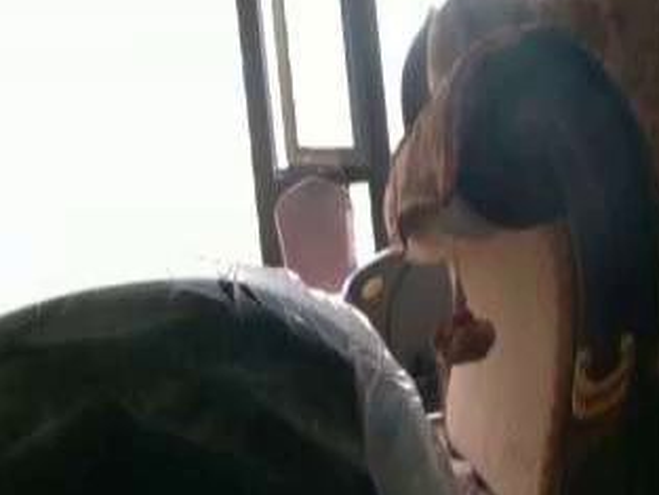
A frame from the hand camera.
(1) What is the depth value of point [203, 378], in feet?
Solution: 0.8 ft
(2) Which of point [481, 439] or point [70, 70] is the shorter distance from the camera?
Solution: point [481, 439]
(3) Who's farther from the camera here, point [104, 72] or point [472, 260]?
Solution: point [104, 72]
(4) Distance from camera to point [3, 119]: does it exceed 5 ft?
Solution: yep
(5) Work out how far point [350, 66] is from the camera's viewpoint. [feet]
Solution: 12.0 ft
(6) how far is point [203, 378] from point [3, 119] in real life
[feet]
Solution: 11.3 ft
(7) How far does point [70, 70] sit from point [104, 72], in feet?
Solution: 0.5 ft
